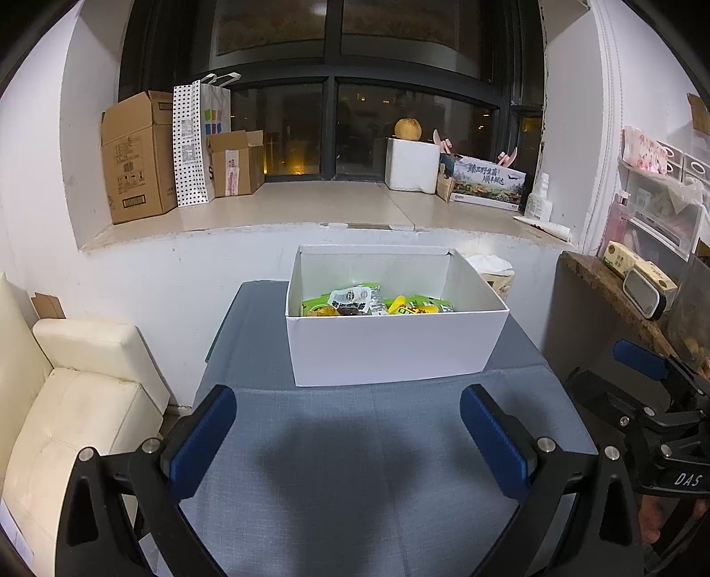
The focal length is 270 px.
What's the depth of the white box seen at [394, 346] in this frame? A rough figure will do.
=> 32 cm
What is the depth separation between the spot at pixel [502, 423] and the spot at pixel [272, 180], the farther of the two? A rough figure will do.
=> 87 cm
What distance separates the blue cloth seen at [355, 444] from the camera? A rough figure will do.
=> 29 cm
